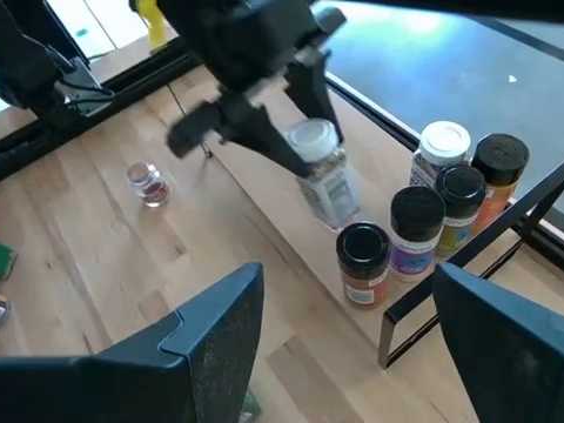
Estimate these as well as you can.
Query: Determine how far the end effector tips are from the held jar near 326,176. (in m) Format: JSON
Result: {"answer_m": 0.224}
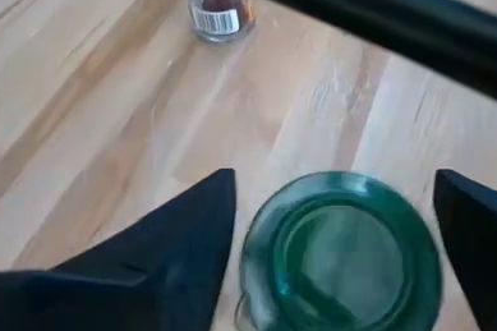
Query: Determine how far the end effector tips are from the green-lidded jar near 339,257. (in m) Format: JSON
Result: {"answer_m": 0.024}
